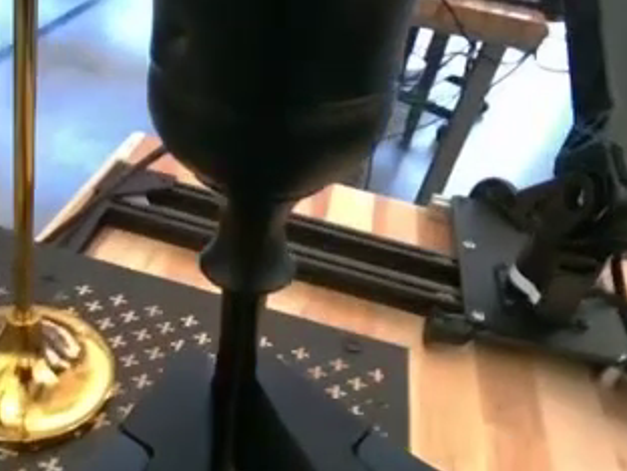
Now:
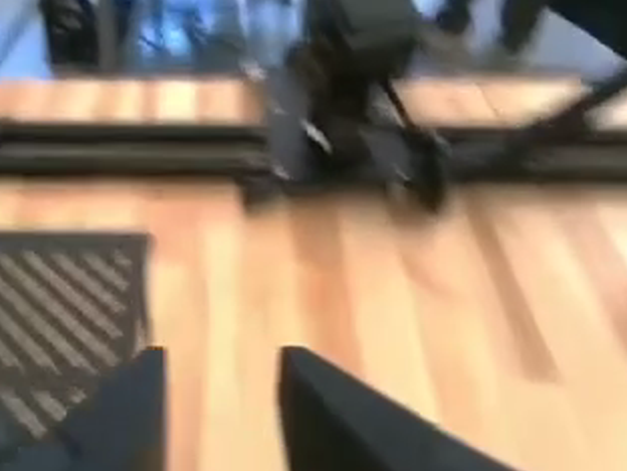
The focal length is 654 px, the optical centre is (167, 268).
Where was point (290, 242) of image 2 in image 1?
[478, 394]
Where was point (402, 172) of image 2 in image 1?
[621, 355]
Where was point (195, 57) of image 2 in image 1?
hidden
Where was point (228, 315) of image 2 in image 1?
hidden
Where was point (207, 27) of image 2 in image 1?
hidden
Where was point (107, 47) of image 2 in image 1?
hidden
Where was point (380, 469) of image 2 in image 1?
on the gripper
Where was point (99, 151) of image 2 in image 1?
hidden
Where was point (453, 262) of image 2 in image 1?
out of view
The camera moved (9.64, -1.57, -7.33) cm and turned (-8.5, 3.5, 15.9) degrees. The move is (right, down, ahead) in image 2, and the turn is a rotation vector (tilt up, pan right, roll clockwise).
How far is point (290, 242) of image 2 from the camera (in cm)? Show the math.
In image 1: (478, 394)
Lens distortion: small
With the camera's turn undone = (478, 394) rotated by (8.5, -3.5, -15.9) degrees = (437, 214)
Disparity in x = 437 − 290 = 147 px
Pixels from centre = 437 − 167 = 270 px
Depth = (focal length × move right − pixels from centre × move ahead) ÷ disparity = (654 × 9.64 − 270 × (-7.33)) ÷ 147 = (6304.56 − (-1979.1)) ÷ 147 = 8283.66 ÷ 147 = 56.4 cm
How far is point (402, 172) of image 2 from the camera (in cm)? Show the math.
In image 1: (621, 355)
Lens distortion: small
With the camera's turn undone = (621, 355) rotated by (8.5, -3.5, -15.9) degrees = (560, 140)
Disparity in x = 560 − 402 = 158 px
Pixels from centre = 560 − 167 = 393 px
Depth = (focal length × move right − pixels from centre × move ahead) ÷ disparity = (654 × 9.64 − 393 × (-7.33)) ÷ 158 = (6304.56 − (-2880.69)) ÷ 158 = 9185.25 ÷ 158 = 58.1 cm
